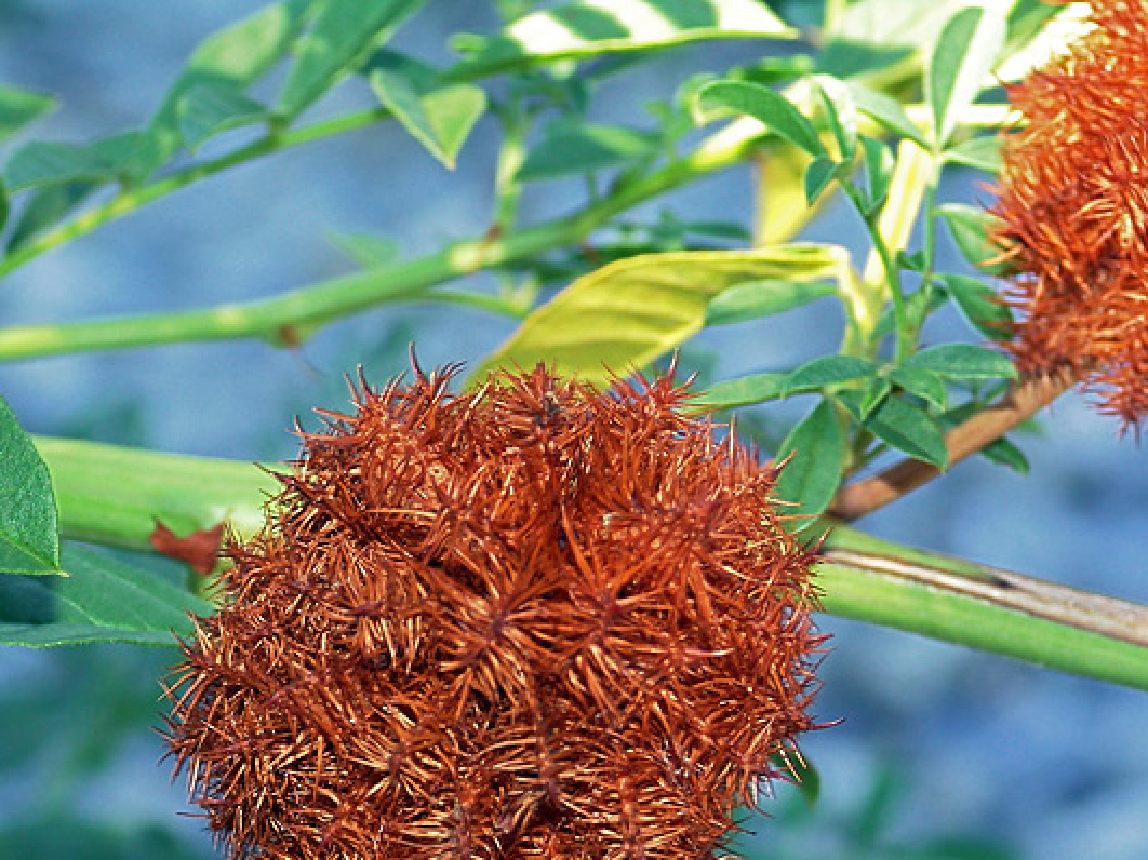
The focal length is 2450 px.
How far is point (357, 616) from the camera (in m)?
0.117
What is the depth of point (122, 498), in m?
0.138
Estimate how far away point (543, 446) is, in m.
0.119
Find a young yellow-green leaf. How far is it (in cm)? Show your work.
Location: (645, 310)
Edges: (472, 379), (839, 249)
Size in the image = sqrt((839 - 472)^2 + (379 - 249)^2) = 389 px
True size: about 2.2 cm
Depth = focal length * true size / size in the image = 2450 * 2.2 / 389 = 13.9 cm
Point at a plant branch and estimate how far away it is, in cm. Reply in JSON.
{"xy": [351, 286], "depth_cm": 16.6}
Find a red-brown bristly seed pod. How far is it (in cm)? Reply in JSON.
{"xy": [500, 679], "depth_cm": 11.5}
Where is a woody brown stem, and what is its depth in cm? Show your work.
Location: (954, 446)
Edges: (833, 517), (1075, 372)
Size in the image = sqrt((1075 - 833)^2 + (517 - 372)^2) = 282 px
True size: about 1.6 cm
Depth = focal length * true size / size in the image = 2450 * 1.6 / 282 = 13.9 cm
